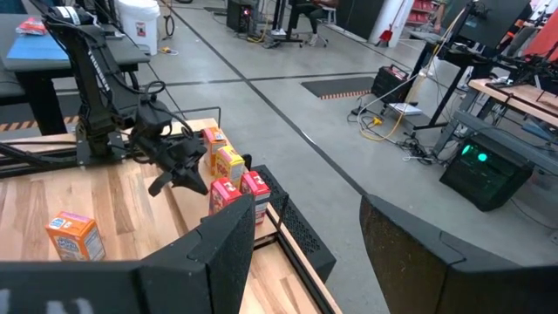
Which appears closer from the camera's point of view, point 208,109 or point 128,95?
point 128,95

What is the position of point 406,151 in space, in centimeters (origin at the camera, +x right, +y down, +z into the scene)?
(127.6, -9.2, 290.3)

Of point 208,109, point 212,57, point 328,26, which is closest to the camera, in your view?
point 208,109

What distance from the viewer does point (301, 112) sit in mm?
3149

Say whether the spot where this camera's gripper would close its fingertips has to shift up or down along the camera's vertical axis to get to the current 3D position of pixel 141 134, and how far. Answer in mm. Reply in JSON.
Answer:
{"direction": "up", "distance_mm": 73}

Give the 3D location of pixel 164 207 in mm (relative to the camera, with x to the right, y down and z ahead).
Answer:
(-321, 127, 765)

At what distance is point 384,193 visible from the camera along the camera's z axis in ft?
7.623

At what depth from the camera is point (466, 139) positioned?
2359 millimetres

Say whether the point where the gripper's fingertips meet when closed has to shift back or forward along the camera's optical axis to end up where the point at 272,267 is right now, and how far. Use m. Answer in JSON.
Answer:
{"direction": "forward", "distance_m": 0.575}

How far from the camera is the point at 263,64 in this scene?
161.01 inches

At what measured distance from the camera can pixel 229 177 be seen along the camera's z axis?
0.733 m

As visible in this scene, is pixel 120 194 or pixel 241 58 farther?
pixel 241 58

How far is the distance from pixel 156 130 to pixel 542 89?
10.803 ft

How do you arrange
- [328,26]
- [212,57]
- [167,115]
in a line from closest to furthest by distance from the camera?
[167,115]
[212,57]
[328,26]

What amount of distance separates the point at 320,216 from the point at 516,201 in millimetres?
1936

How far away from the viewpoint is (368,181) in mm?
2403

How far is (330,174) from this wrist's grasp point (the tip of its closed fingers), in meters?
2.320

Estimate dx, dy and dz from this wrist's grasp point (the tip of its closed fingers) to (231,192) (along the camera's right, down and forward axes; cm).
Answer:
(-12.3, 5.2, 51.7)

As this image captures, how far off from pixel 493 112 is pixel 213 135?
10.738 ft

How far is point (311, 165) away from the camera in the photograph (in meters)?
2.448

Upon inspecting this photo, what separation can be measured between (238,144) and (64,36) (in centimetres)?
190.0

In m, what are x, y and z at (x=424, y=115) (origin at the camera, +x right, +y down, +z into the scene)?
(1.698, -0.536, 3.381)

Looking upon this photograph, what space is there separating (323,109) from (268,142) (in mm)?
1041

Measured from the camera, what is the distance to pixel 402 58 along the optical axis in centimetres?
566.9

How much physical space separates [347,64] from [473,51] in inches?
91.87

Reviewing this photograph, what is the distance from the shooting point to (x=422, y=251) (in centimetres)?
6.7

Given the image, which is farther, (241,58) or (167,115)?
(241,58)
